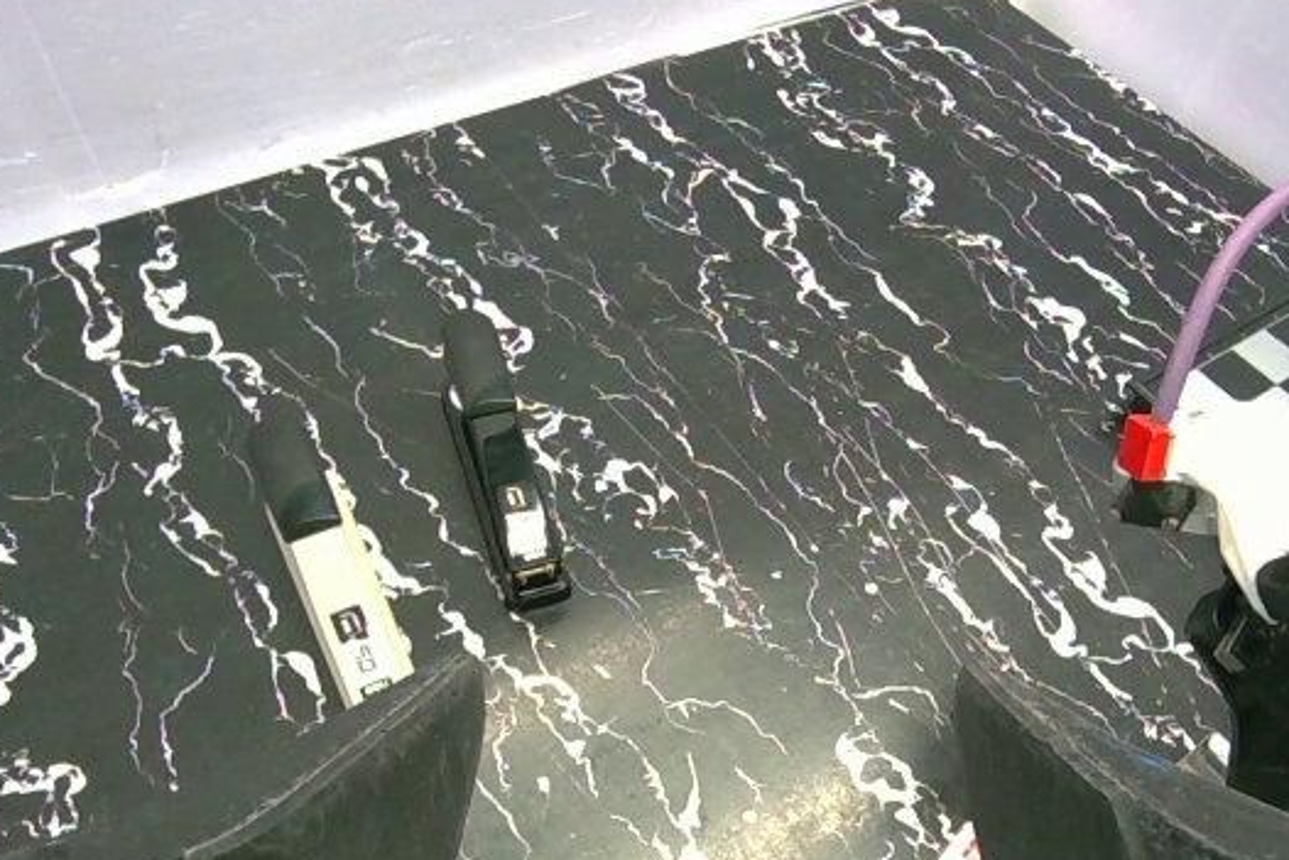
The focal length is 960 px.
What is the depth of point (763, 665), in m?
0.461
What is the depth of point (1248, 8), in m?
0.718
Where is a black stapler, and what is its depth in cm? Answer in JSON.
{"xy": [479, 400], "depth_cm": 45.8}
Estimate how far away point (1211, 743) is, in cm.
45.8
